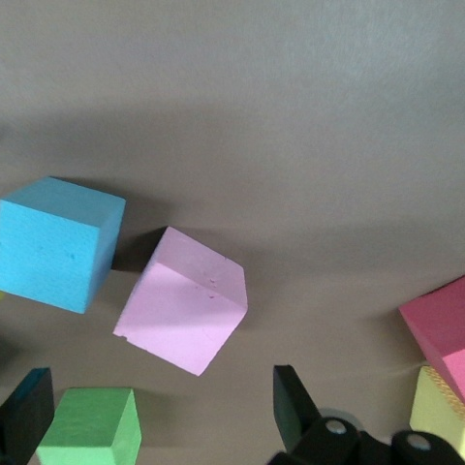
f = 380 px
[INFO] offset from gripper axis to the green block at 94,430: 0.06 meters left and 0.10 meters down
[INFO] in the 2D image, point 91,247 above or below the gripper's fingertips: above
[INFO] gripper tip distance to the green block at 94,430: 0.16 meters
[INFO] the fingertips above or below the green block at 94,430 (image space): above
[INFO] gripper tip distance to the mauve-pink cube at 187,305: 0.06 meters
